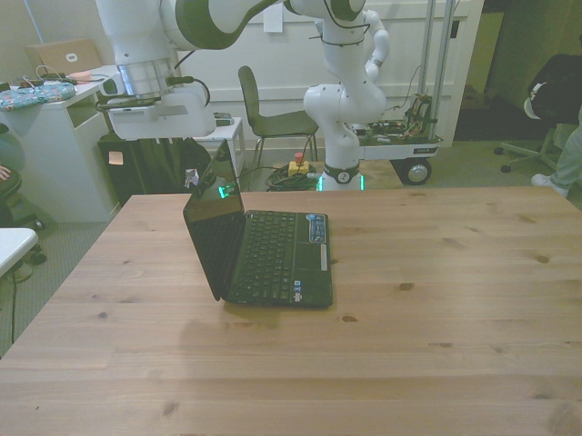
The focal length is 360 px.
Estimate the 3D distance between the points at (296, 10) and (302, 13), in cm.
1.8
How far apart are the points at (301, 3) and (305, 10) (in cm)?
1.8
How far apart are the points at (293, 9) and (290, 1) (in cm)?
2.2
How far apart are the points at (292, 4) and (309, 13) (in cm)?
4.9
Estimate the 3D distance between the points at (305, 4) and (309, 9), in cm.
1.4
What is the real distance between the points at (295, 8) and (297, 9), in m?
0.008
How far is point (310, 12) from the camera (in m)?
0.838
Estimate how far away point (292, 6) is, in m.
0.860
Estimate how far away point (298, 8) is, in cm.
85.2
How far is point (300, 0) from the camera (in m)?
0.826
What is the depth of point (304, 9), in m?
0.842
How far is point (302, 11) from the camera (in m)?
0.853
